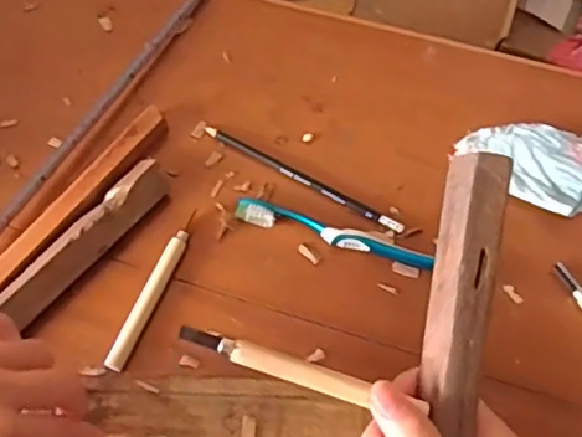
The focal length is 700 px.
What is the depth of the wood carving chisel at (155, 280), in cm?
49.5
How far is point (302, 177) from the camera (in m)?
0.55
